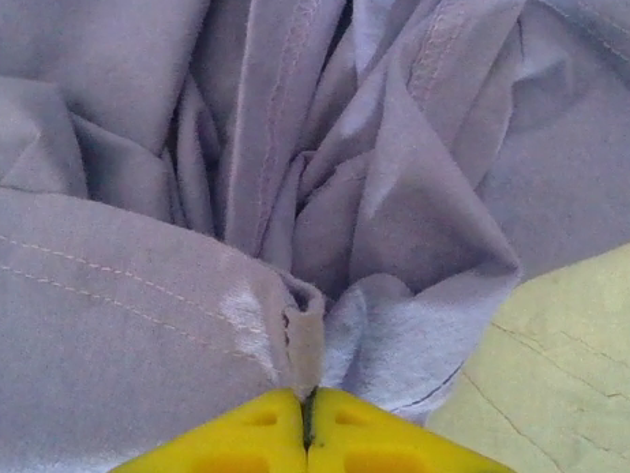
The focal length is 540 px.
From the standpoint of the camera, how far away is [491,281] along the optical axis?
12.0 centimetres

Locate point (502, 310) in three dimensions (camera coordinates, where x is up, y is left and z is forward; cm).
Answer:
(-2.3, -5.9, 17.1)

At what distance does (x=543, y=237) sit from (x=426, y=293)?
6.0cm

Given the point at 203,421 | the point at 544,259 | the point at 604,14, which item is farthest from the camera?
the point at 544,259

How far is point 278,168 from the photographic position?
0.483ft

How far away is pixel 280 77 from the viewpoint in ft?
0.466

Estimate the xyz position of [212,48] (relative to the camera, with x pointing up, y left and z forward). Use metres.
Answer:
(0.055, 0.030, 0.154)

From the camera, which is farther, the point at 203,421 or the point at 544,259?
the point at 544,259

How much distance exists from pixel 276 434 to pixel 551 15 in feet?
0.413

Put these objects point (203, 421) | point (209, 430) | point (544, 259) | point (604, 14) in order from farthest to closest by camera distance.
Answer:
point (544, 259)
point (604, 14)
point (203, 421)
point (209, 430)

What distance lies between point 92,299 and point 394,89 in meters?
0.086

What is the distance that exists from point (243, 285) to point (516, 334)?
3.99 inches

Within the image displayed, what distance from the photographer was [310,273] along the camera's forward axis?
0.497 feet

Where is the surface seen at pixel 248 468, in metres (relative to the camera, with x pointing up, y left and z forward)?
(-0.031, 0.009, 0.072)

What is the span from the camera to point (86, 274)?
4.66 inches

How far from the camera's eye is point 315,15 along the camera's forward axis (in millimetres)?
146

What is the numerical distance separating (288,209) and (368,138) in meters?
0.030

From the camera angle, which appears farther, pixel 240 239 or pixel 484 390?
pixel 484 390

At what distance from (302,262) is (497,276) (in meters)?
0.054

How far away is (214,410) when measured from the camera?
10.9 cm

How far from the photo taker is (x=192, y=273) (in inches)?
4.52

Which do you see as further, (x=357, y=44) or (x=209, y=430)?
(x=357, y=44)

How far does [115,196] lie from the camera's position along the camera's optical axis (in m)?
0.147
